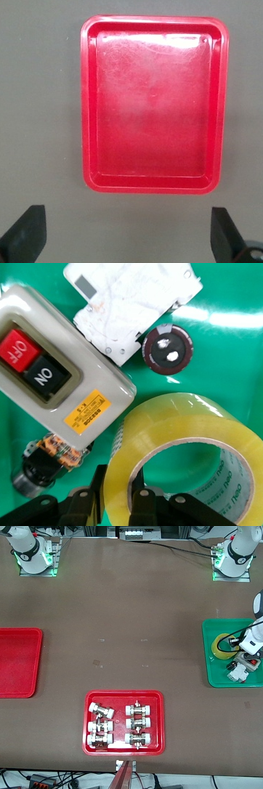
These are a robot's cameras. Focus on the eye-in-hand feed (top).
how much further forward from the fingertips to the tray seen at (153, 106) 15.3 inches
Need the left-right offset of the tray seen at (153, 106) wrt the fingertips. right by 0.8 inches
which way in the cam pic up or down so the jaws face the tray seen at (153, 106) up
